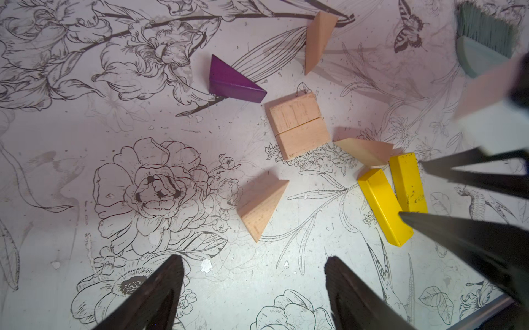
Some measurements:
Planning a pinch grasp on the yellow bar at <373, 183>: how wide is it? Answer: I'd estimate 3.3 cm.
What's the physical length of the yellow bar at <373, 183>? Answer: Probably 9.7 cm.
